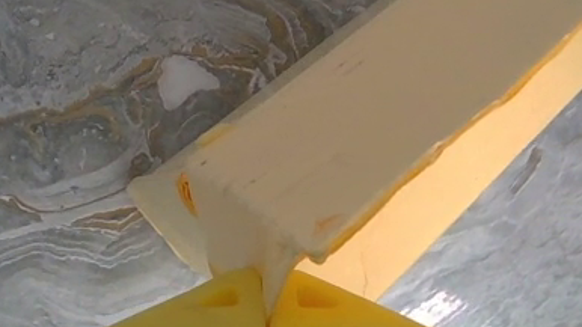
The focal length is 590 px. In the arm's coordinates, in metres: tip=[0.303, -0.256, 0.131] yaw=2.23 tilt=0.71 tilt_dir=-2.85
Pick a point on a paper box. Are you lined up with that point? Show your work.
Paper box: pixel (431, 83)
Where the gripper would land if lowered vertically: (167, 251)
Offset right in the image: about 0.023 m
Offset up in the image: about 0.034 m
Image right, in the arm's axes = (cos(yaw), sin(yaw)) = (cos(2.23), sin(2.23)) = (-0.612, 0.790)
Image up, in the arm's axes = (-sin(yaw), cos(yaw)) = (-0.790, -0.612)
Move = offset right * image right + offset up * image up = 0.023 * (-0.612, 0.790) + 0.034 * (-0.790, -0.612) = (-0.041, -0.003) m
New position = tip + move = (0.303, -0.256) + (-0.041, -0.003) = (0.262, -0.259) m
Length of the move = sqrt((-0.041)^2 + (-0.003)^2) = 0.041 m
Lined up (within 0.02 m)? 0.041 >= 0.02, so no
